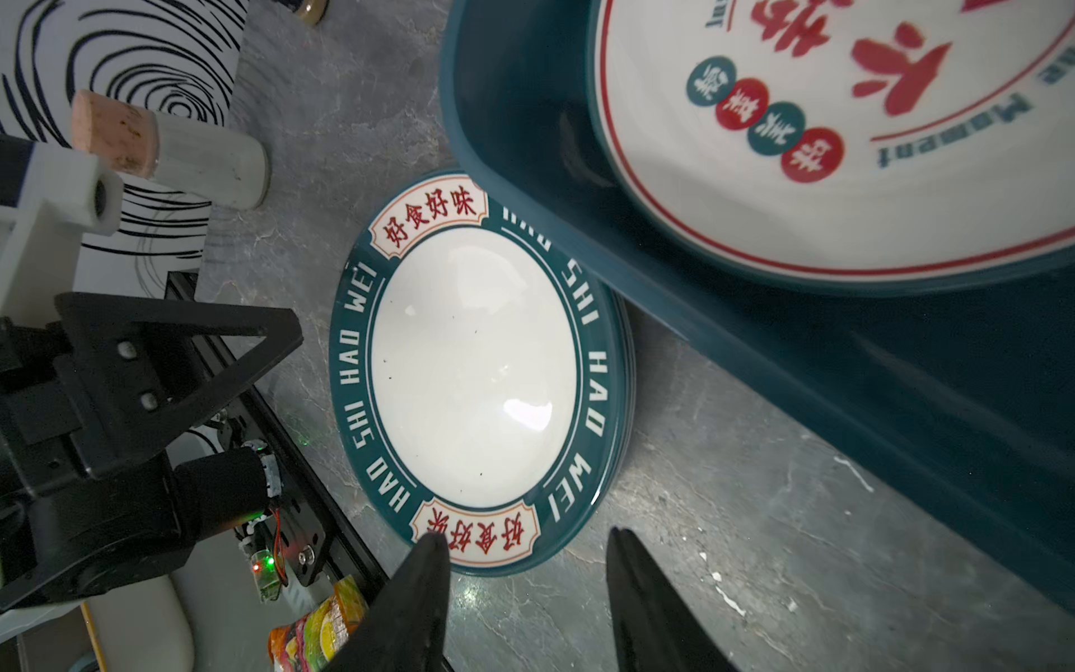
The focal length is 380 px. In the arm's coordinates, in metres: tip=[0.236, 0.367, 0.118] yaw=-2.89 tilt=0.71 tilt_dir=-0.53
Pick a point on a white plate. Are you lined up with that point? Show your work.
White plate: pixel (814, 174)
Going straight down, the gripper lands at: (610, 465)
Gap right in the picture ≈ 0.070 m
Gap up in the picture ≈ 0.103 m
Picture right, in the arm's axes = (cos(yaw), sin(yaw)) = (cos(-2.89), sin(-2.89)) = (-0.969, -0.249)
Picture up, in the arm's axes = (-sin(yaw), cos(yaw)) = (0.249, -0.969)
Move = gap right · picture right + gap up · picture up = 0.070 · (-0.969, -0.249) + 0.103 · (0.249, -0.969) = (-0.042, -0.117) m
New position = tip + move = (0.236, 0.367) + (-0.042, -0.117) = (0.194, 0.250) m
Length of the move = √((-0.042)² + (-0.117)²) = 0.124 m
Lined up (within 0.02 m)? 0.124 ≥ 0.02, so no
